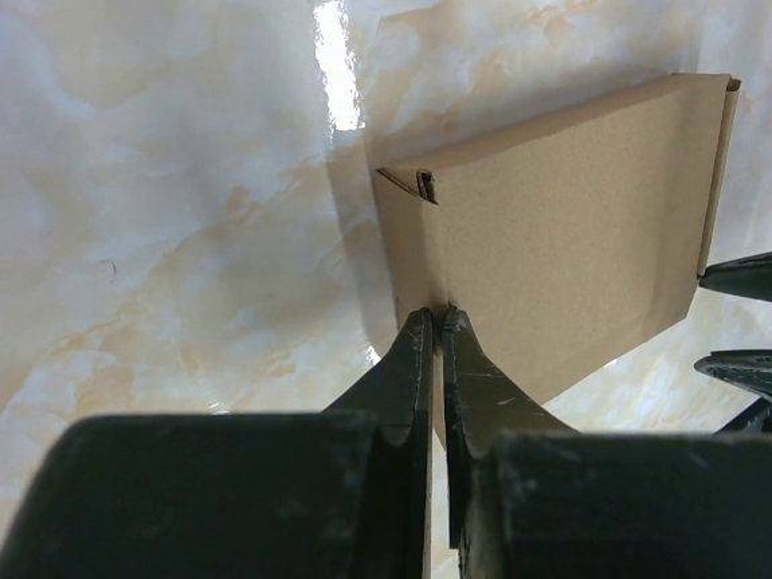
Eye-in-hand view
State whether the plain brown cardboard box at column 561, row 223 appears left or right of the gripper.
I'd say right.
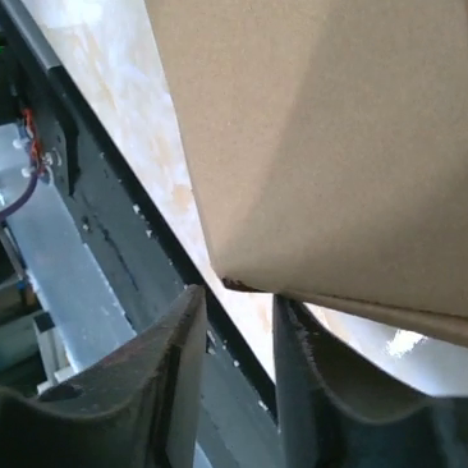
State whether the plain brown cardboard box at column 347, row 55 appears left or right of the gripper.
I'd say right.
